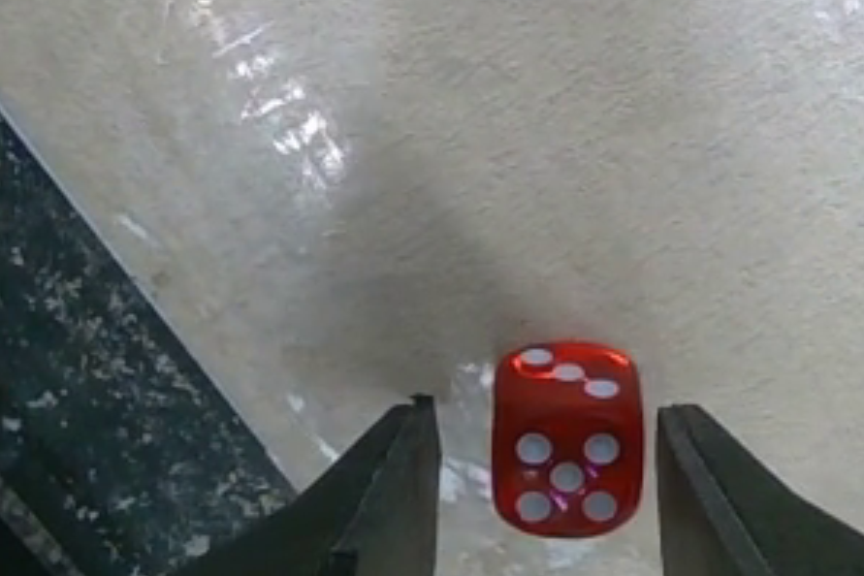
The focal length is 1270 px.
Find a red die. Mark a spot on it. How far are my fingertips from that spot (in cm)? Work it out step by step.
Where the fingertips would meet: at (546, 420), depth: about 14.6 cm
Red die: at (565, 382), depth: about 14.8 cm
Ahead = object depth - fingertip depth = 14.8 - 14.6 = 0.2 cm
Right of the fingertips: about 0.2 cm
Down from the fingertips: about -0.4 cm
Total distance = sqrt(ahead^2 + right^2 + down^2) = sqrt(0.2^2 + 0.2^2 + (-0.4)^2) = 0.5 cm
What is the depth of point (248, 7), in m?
0.146
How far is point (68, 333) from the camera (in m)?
0.171
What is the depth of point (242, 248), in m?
0.155
